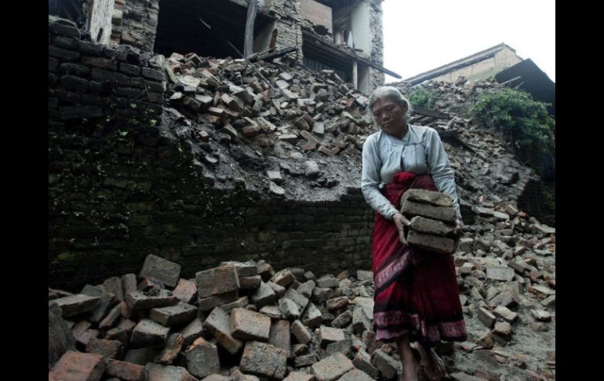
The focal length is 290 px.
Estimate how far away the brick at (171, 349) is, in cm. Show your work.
Endpoints: (182, 334), (162, 364)
True size ≈ 26.7 cm
Apparent size = √((182 - 162)² + (364 - 334)²) = 36 px
Depth = focal length × true size / apparent size = 290 × 26.7 / 36 = 215.1 cm
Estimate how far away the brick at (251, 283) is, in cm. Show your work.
Endpoints: (239, 284), (262, 281)
True size ≈ 21.3 cm
Apparent size = √((262 - 239)² + (284 - 281)²) = 23 px
Depth = focal length × true size / apparent size = 290 × 21.3 / 23 = 268.6 cm
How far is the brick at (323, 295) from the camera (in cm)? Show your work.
Endpoints: (311, 294), (333, 293)
True size ≈ 23.6 cm
Apparent size = √((333 - 311)² + (294 - 293)²) = 22 px
Depth = focal length × true size / apparent size = 290 × 23.6 / 22 = 311.1 cm
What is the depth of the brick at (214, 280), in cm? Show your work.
Endpoints: (196, 286), (238, 276)
True size ≈ 38.1 cm
Apparent size = √((238 - 196)² + (286 - 276)²) = 43 px
Depth = focal length × true size / apparent size = 290 × 38.1 / 43 = 257.0 cm
